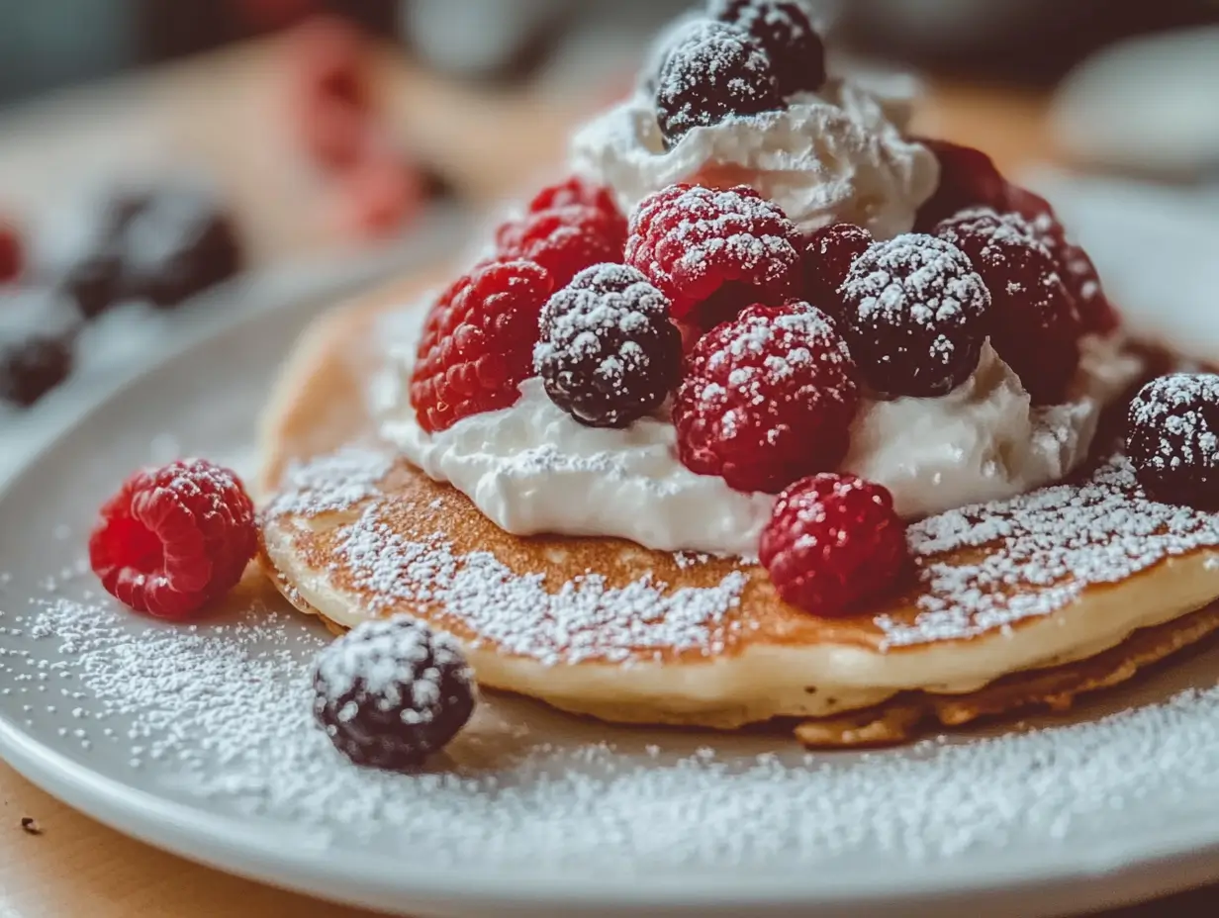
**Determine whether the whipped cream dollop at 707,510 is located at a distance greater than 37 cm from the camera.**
Nope.

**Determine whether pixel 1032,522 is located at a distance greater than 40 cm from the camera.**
Nope.

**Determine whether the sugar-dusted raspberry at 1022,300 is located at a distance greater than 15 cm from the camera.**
Yep.

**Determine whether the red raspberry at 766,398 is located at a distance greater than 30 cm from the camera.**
Nope.

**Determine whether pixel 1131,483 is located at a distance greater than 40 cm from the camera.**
Nope.

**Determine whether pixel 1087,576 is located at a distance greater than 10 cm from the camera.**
Yep.

